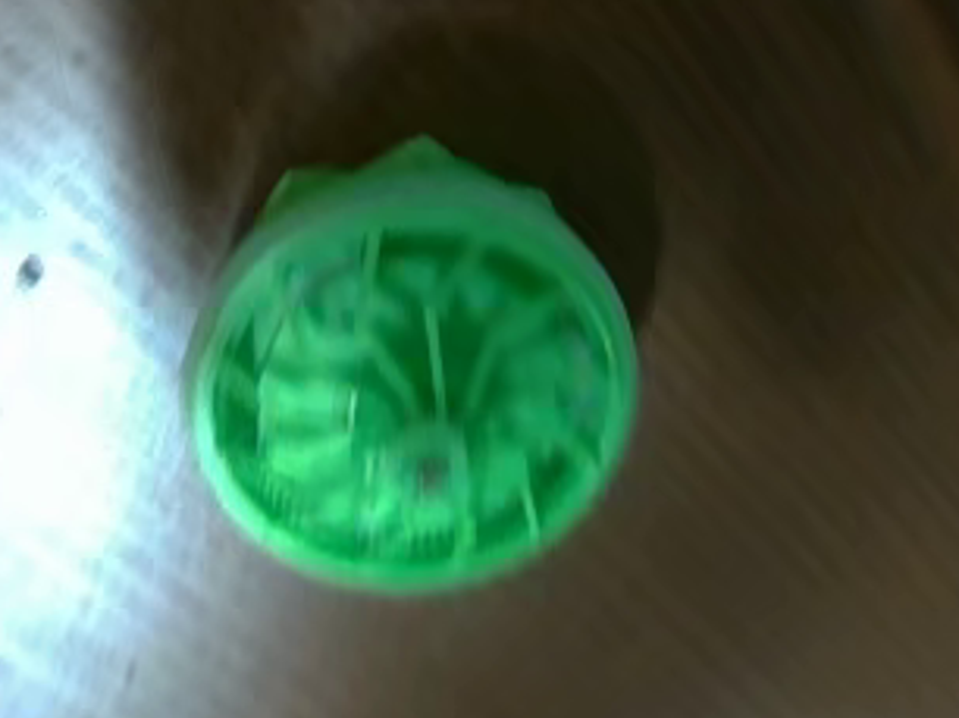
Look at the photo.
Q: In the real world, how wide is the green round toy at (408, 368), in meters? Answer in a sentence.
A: To fit around the green round toy at (408, 368), the fingers should spread 0.052 meters.
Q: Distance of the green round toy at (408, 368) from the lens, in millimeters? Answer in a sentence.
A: The camera sees the green round toy at (408, 368) at a depth of 112 millimeters.
